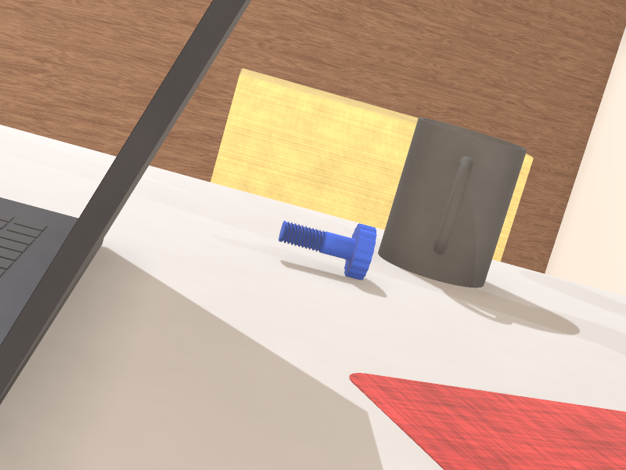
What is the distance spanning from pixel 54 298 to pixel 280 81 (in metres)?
3.074

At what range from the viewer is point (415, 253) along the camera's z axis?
90.7 cm

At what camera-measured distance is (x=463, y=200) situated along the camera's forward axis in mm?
894

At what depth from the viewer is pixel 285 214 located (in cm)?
100.6

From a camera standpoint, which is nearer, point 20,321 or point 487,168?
point 20,321

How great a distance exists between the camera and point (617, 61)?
502.6cm

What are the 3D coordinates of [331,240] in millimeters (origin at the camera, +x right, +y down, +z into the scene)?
(13, 4, 815)

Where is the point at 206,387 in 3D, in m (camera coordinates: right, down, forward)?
(-0.047, 0.067, 0.512)

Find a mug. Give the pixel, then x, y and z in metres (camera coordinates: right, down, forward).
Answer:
(451, 203), at (0.101, -0.023, 0.860)

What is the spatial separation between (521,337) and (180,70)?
49.5cm

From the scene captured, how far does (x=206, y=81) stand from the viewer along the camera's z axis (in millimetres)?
4025

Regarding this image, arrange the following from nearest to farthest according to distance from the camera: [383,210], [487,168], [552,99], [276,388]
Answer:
1. [276,388]
2. [487,168]
3. [383,210]
4. [552,99]

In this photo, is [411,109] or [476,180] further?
[411,109]

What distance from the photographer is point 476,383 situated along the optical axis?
645 mm

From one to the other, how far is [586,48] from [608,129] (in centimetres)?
36.1

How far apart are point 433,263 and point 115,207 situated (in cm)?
57.0

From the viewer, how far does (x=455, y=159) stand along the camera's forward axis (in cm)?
89.1

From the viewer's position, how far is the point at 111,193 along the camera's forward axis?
13.96 inches
